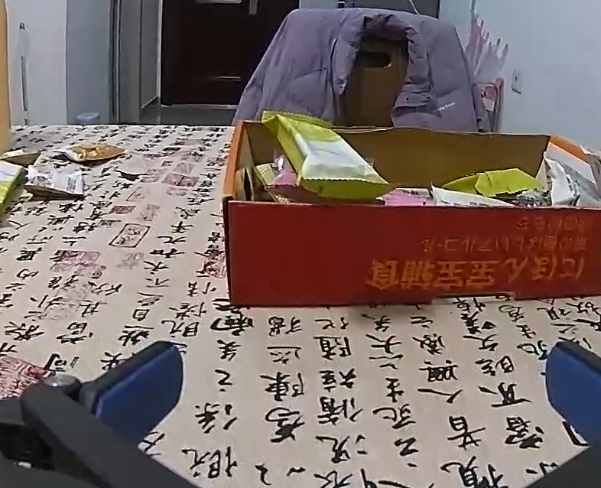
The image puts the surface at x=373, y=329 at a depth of 33.9 centimeters.
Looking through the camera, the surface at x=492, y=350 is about 31.6 centimeters away.
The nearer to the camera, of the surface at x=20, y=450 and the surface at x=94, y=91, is the surface at x=20, y=450.
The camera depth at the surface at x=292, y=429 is 25.6 centimeters.
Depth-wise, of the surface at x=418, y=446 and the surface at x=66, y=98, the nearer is the surface at x=418, y=446.
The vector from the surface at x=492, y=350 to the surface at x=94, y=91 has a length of 327.1 centimeters.
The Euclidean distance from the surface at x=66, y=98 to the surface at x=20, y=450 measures 294.2 centimeters.
